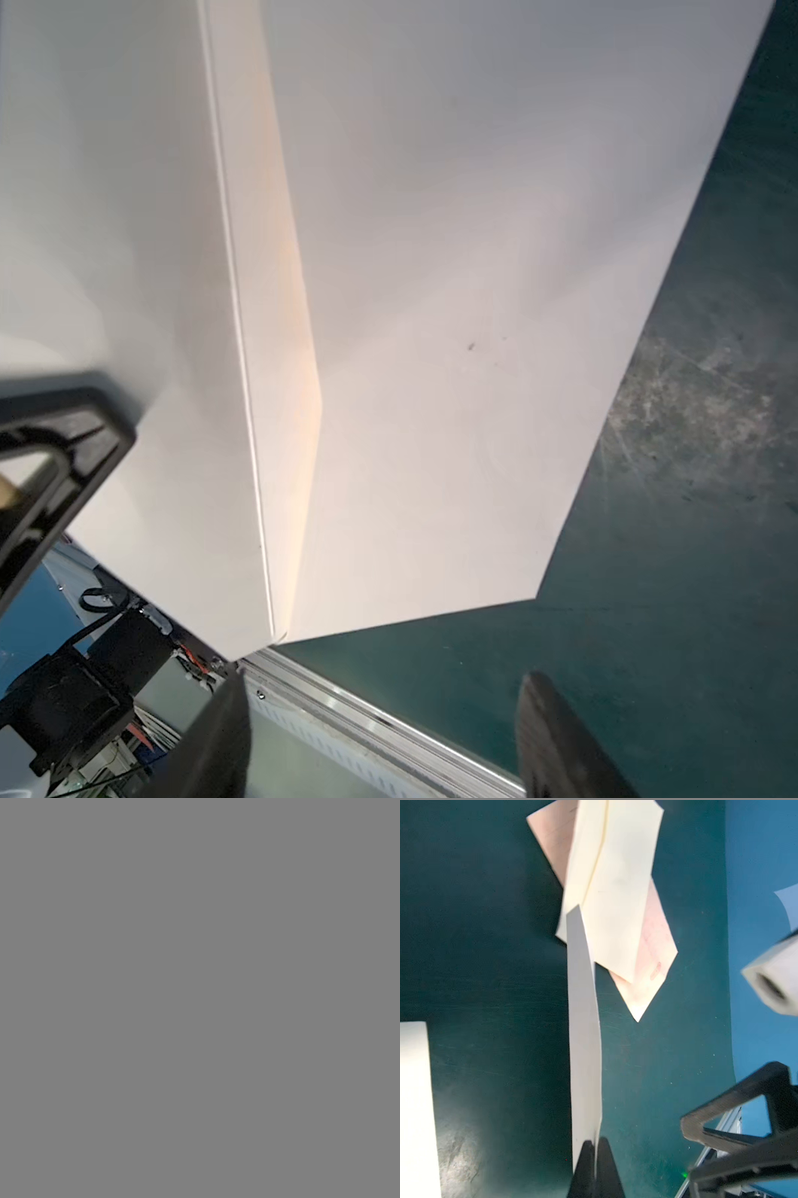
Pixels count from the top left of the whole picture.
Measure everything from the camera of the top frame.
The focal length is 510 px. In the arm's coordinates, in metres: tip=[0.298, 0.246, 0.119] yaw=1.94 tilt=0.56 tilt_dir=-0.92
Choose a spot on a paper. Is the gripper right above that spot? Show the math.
Paper: pixel (433, 312)
Where the gripper would land: (541, 421)
Gap right in the image ≈ -0.037 m
Gap up in the image ≈ 0.031 m
Image right, in the arm's axes = (cos(yaw), sin(yaw)) = (cos(1.94), sin(1.94)) = (-0.361, 0.933)
Image up, in the arm's axes = (-sin(yaw), cos(yaw)) = (-0.933, -0.361)
Move = gap right * image right + gap up * image up = -0.037 * (-0.361, 0.933) + 0.031 * (-0.933, -0.361) = (-0.016, -0.046) m
New position = tip + move = (0.298, 0.246) + (-0.016, -0.046) = (0.282, 0.200) m
Length of the move = sqrt((-0.016)^2 + (-0.046)^2) = 0.049 m
Lined up (within 0.02 m)? 0.049 >= 0.02, so no
